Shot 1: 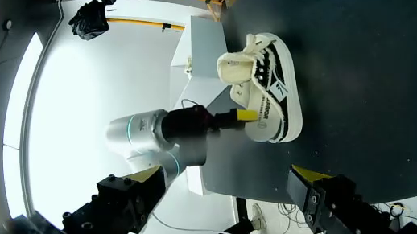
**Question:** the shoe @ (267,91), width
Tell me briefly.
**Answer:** The width of the shoe @ (267,91) is 13.3 centimeters.

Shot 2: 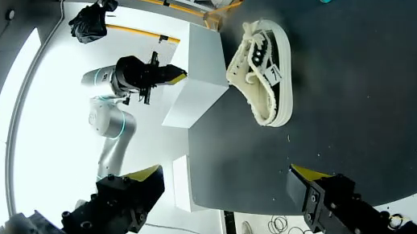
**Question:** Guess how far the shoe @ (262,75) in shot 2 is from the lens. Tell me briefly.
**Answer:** The camera sees the shoe @ (262,75) in shot 2 at a depth of 29.5 centimeters.

